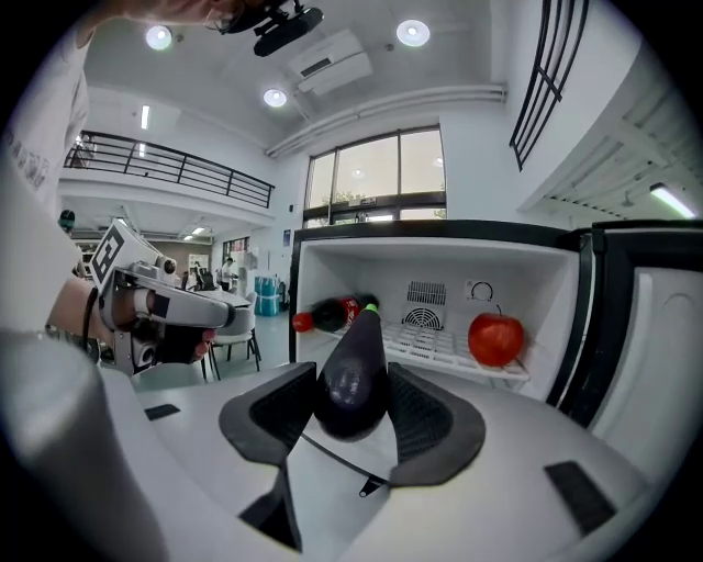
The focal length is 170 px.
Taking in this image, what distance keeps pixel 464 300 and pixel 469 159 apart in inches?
133.22

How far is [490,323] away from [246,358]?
2.324 m

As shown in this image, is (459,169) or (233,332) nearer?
(233,332)

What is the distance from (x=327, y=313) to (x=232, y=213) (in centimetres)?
466.5

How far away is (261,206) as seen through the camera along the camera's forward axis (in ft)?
13.201

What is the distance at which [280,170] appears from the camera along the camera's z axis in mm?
4167

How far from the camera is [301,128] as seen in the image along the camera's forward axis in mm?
3377

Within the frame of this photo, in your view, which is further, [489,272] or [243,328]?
[243,328]

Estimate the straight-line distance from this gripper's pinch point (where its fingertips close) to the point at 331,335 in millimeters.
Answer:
189

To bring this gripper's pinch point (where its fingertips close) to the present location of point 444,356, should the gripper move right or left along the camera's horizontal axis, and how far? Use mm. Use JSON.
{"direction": "right", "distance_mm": 141}

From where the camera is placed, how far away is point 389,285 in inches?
15.92

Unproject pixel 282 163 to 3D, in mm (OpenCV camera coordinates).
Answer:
(-2065, -3484, 4137)

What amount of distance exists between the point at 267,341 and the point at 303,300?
8.219ft

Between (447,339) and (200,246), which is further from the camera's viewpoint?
(200,246)

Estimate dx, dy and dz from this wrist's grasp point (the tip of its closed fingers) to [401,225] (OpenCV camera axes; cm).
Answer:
(6.6, -11.8, 8.2)

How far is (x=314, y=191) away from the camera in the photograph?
404.8cm

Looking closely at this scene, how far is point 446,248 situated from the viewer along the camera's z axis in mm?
180

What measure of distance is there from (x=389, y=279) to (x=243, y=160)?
5154 mm

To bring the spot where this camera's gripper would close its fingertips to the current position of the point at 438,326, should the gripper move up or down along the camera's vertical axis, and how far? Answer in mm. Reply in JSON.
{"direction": "down", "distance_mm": 51}

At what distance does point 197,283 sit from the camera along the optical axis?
12.807ft

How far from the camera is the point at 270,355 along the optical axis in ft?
6.352

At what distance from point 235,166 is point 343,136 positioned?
2.798 meters

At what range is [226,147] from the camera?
286.4 centimetres

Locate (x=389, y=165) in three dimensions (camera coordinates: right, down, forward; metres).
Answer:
(0.794, -2.461, 3.105)

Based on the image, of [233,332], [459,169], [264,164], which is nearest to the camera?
[233,332]

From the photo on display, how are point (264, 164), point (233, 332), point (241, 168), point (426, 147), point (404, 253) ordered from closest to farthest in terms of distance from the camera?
point (404, 253), point (233, 332), point (426, 147), point (241, 168), point (264, 164)

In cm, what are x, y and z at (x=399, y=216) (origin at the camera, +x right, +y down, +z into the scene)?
(93.2, -125.4, 311.3)
